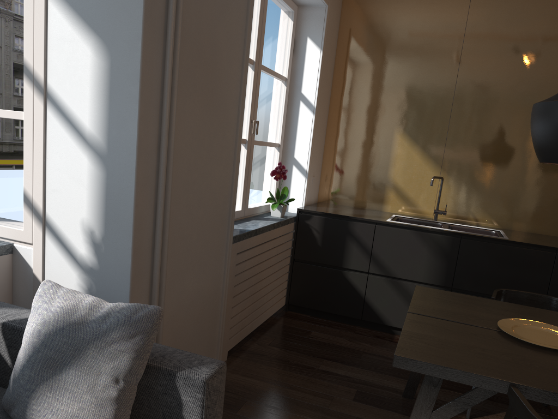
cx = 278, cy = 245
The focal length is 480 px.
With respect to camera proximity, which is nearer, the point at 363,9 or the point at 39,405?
the point at 39,405

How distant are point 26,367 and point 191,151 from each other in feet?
3.89

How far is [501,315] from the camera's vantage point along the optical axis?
2.33 metres

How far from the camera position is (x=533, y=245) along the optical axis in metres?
3.38

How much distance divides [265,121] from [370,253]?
14900 mm

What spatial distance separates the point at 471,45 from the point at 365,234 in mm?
1804

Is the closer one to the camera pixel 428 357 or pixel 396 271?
pixel 428 357

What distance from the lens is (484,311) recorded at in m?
2.37

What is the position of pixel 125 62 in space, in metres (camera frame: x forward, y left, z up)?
(1.82, 0.58, 0.69)

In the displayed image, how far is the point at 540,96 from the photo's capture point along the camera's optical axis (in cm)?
383

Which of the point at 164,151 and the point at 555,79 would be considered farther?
the point at 555,79

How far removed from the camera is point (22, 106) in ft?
158

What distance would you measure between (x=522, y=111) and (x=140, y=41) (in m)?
3.27

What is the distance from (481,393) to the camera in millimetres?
1717

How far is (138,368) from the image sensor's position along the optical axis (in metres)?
1.43

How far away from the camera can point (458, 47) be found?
3.98 meters

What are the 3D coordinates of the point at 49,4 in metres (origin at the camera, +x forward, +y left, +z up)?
(1.90, 0.90, 0.95)

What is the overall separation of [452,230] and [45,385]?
3.00m

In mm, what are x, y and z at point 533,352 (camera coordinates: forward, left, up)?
(1893, -1001, -420)

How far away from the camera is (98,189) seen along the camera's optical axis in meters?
1.95

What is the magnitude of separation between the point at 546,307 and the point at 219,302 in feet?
6.37

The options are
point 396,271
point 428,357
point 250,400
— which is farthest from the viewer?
point 396,271

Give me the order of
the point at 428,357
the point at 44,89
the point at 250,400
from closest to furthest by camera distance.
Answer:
the point at 428,357, the point at 44,89, the point at 250,400
